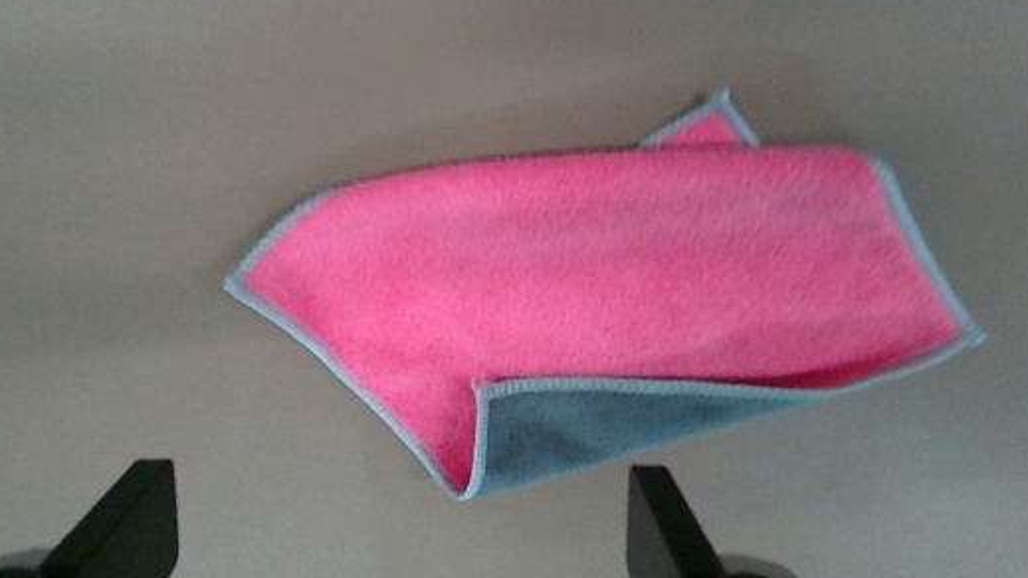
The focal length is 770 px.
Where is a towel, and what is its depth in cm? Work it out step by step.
Position in the image: (559, 311)
Edge pixels: (327, 365), (904, 200)
Apparent size = √((904 - 327)² + (365 - 200)²) = 600 px
Physical size ≈ 24.9 cm
Distance = focal length · physical size / apparent size = 770 · 24.9 / 600 = 32.0 cm
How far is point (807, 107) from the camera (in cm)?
31.0
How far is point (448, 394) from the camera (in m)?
0.356
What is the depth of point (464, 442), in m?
0.363
